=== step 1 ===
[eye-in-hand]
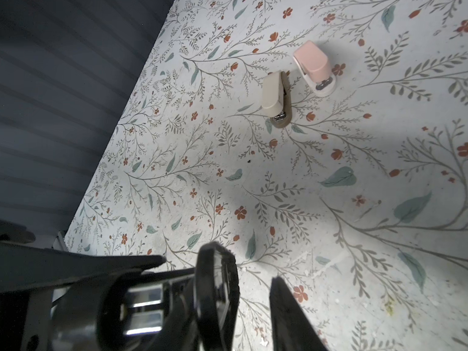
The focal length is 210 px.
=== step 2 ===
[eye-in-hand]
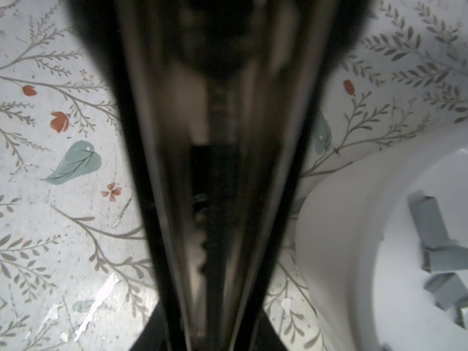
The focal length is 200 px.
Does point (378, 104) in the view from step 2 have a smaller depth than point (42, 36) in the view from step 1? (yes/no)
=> Yes
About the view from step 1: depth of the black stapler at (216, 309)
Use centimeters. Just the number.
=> 6.5
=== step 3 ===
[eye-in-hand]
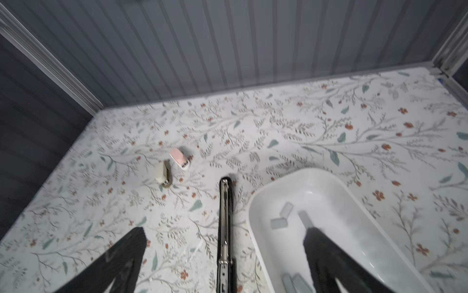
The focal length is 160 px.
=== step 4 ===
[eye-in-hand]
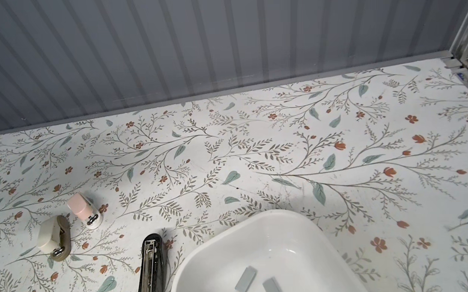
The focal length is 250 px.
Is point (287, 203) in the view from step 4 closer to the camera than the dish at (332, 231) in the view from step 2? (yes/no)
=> No
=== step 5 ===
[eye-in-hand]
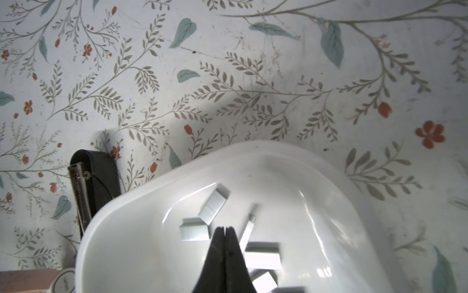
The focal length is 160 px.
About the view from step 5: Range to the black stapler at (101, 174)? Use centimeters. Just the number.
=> 15.4
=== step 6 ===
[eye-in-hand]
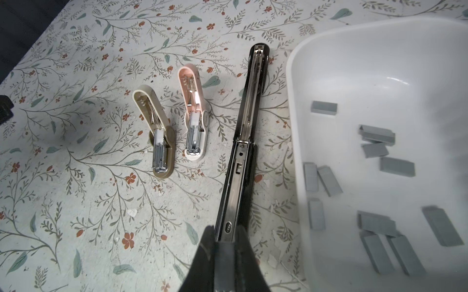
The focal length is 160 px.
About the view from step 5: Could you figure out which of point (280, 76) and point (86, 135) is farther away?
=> point (86, 135)
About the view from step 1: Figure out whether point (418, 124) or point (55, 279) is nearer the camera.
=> point (55, 279)
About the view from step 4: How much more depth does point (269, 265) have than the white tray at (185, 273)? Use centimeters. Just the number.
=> 4.8
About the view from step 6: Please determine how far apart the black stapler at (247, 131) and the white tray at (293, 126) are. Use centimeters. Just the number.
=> 6.0
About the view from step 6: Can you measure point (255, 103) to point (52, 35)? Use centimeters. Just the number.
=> 59.5
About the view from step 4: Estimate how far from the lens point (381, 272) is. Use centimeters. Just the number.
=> 27.6
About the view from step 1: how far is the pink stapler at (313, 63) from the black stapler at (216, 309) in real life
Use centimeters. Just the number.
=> 23.2
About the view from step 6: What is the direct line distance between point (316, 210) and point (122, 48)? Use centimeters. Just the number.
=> 43.7
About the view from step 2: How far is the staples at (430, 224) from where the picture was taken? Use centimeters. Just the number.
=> 14.1
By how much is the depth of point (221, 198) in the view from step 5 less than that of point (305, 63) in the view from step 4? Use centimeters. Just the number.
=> 40.9
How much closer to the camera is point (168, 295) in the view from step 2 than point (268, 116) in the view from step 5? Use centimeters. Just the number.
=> 2.4
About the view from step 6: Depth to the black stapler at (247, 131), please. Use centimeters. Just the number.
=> 19.0
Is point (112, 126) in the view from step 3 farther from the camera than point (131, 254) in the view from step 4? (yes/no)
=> Yes
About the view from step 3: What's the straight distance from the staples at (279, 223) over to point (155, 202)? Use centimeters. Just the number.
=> 28.4
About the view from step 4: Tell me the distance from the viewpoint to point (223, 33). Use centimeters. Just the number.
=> 50.2
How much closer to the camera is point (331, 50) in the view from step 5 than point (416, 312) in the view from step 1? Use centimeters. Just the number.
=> 2.6
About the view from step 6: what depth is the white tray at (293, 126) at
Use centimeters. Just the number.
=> 14.0
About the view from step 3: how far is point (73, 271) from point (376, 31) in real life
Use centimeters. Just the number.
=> 87.6
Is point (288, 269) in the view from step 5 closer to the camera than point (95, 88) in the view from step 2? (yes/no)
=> No
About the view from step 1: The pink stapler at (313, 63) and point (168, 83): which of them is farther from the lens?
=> point (168, 83)
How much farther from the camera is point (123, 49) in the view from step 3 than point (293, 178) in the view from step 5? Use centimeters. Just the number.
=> 40.7
